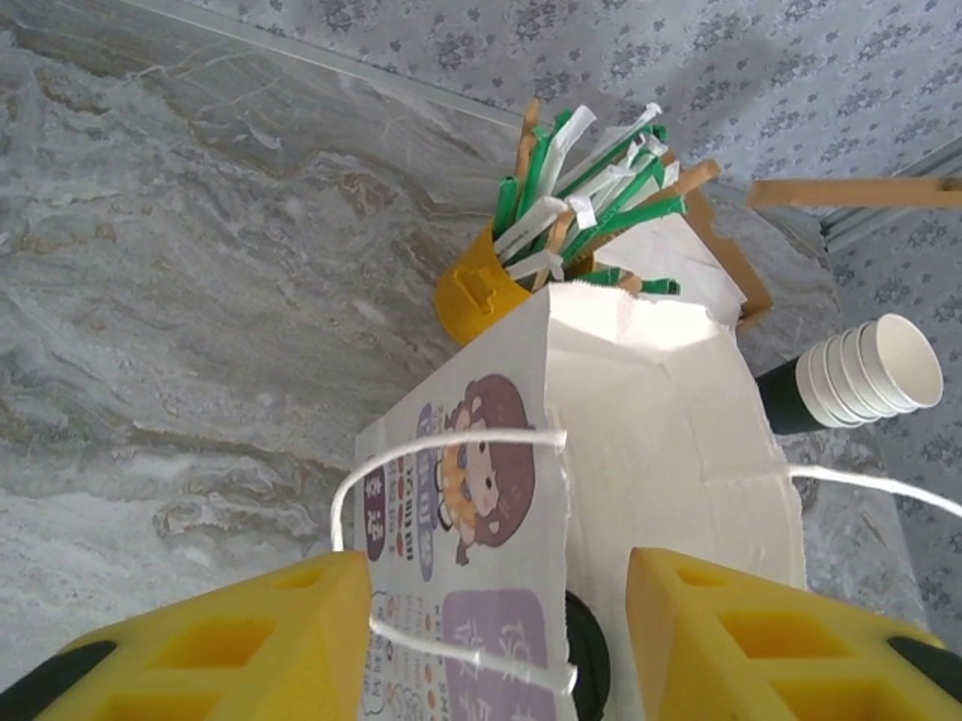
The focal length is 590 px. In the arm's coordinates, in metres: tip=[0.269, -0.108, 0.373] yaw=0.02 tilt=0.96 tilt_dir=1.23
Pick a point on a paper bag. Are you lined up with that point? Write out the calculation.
Paper bag: at (672, 461)
Where the gripper would land if lowered vertically: (252, 614)
Offset right in the image ~ 0.185 m
Offset up in the image ~ 0.076 m
Image right, in the arm's axes = (cos(yaw), sin(yaw)) = (cos(0.02), sin(0.02)) = (1.000, 0.020)
Image up, in the arm's axes = (-sin(yaw), cos(yaw)) = (-0.020, 1.000)
Move = offset right * image right + offset up * image up = 0.185 * (1.000, 0.020) + 0.076 * (-0.020, 1.000) = (0.183, 0.080) m
Target = tip + move = (0.269, -0.108) + (0.183, 0.080) = (0.452, -0.028) m
Distance to move = sqrt(0.183**2 + 0.080**2) = 0.200 m
Lined up (within 0.02 m)? 0.200 >= 0.02, so no
